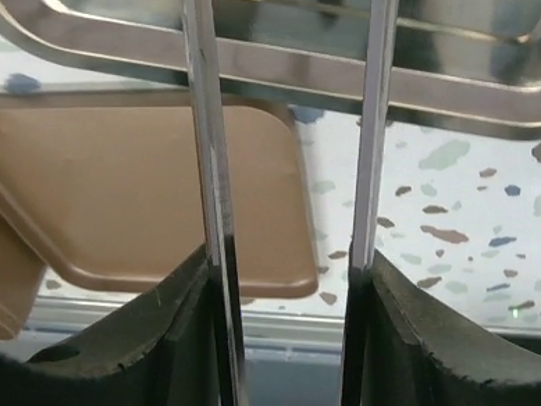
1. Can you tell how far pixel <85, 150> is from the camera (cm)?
Depth: 29.2 centimetres.
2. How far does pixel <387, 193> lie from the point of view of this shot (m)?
Around 0.292 metres.
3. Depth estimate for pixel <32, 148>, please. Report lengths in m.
The depth is 0.295 metres.
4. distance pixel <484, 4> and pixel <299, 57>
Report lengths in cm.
Somewhere around 7.4 centimetres.
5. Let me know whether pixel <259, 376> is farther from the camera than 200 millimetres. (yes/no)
Yes.
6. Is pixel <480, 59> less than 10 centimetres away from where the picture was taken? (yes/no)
No.
